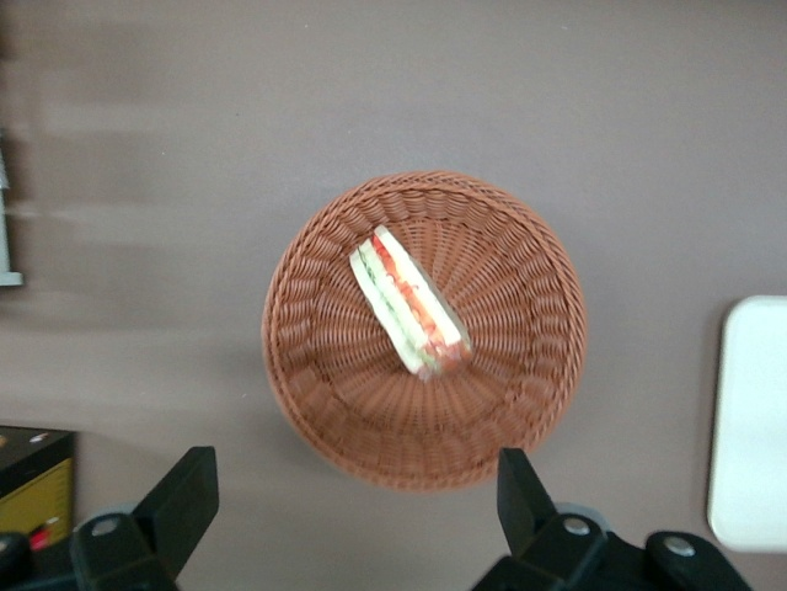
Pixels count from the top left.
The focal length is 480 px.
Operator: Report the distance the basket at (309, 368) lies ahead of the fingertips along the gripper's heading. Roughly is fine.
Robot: 30 cm
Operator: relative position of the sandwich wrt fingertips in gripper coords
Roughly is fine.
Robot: Right 2 cm, then up 2 cm, then forward 23 cm
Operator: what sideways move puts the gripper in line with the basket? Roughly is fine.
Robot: Left 7 cm
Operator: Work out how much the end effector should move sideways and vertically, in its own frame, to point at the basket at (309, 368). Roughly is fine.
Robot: Left 7 cm, then down 6 cm
